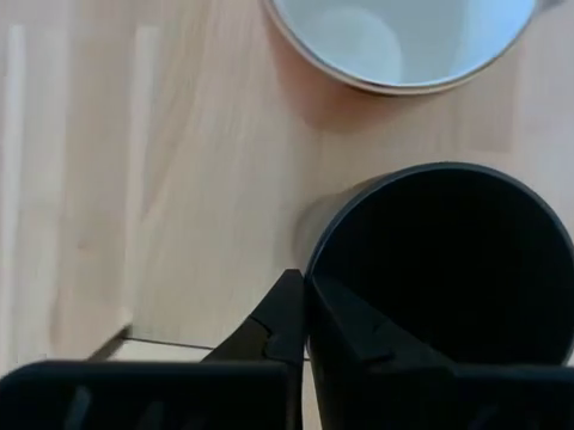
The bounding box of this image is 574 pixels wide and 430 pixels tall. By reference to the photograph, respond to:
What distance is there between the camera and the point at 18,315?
0.943 ft

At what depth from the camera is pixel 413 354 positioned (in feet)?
0.202

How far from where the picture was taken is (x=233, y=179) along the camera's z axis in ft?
0.930

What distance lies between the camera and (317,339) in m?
0.088

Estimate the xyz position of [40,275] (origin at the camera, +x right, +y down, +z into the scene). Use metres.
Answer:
(-0.191, 0.047, 0.288)

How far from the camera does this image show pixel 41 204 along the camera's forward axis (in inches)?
11.32

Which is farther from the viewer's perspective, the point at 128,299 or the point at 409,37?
the point at 128,299

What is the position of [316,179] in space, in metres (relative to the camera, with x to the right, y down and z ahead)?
(0.021, -0.026, 0.290)

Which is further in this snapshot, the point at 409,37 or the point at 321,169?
the point at 321,169

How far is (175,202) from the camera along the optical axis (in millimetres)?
281

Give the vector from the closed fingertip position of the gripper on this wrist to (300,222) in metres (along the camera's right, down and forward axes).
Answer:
(0.005, -0.014, 0.180)

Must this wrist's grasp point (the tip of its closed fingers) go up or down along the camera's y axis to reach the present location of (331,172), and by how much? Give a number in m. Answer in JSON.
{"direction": "up", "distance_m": 0.052}

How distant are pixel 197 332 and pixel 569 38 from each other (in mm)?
360

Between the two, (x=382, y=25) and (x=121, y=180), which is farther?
(x=121, y=180)

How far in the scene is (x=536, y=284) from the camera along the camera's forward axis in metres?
0.135

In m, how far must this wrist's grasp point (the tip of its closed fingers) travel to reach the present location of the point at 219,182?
0.187

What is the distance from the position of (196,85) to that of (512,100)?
23.8cm

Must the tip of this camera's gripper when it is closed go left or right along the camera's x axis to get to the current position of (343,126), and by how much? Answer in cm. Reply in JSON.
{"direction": "right", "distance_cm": 3.7}

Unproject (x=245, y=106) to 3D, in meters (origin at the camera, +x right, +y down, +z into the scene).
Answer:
(-0.030, -0.079, 0.282)

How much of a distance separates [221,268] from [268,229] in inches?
1.78

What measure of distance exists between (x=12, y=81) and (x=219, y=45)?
0.533ft

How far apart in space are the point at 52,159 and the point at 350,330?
0.297 m

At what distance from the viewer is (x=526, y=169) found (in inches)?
11.88

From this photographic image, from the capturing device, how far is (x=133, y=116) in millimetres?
290

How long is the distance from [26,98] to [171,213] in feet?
0.472
